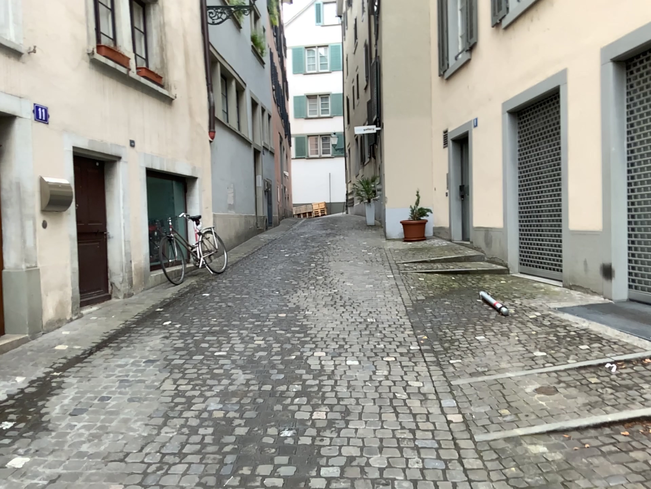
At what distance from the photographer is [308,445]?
290 centimetres

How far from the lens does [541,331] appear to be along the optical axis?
182 inches

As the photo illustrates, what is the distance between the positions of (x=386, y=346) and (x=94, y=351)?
247 centimetres

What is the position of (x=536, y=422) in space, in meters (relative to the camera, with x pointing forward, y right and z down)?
(3.03, 1.22, 1.00)

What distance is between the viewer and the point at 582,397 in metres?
3.29

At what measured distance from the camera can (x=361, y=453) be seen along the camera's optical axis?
2812mm

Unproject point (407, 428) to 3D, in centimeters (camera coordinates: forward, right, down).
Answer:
(308, 50, 104)

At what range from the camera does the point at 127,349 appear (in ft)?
15.1

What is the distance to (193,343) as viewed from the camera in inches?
186

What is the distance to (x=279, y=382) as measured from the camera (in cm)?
380

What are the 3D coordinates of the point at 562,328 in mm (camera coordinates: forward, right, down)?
(4641, 2080, 720)

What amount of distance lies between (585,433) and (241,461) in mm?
1832

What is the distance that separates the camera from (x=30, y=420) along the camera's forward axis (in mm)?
3219

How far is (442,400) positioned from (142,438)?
1.82 meters

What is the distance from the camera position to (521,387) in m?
3.50
